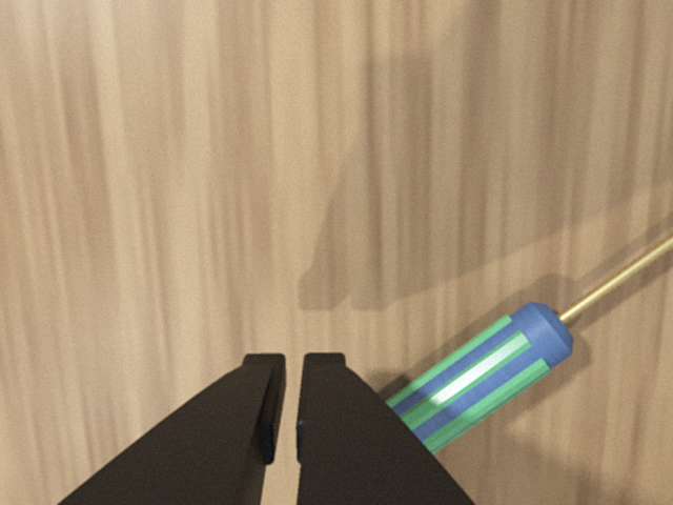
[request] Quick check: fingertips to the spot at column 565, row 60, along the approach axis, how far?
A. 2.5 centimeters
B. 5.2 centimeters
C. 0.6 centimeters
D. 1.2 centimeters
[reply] A
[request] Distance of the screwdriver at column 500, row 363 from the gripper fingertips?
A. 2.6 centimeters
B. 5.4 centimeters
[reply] B
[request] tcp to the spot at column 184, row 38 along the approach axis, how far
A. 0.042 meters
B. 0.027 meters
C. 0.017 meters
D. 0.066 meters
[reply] B
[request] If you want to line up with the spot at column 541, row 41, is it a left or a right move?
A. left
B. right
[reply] B
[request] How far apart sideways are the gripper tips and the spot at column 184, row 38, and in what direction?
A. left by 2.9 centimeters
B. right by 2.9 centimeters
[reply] A
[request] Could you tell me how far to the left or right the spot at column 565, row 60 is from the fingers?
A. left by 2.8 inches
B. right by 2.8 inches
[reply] B
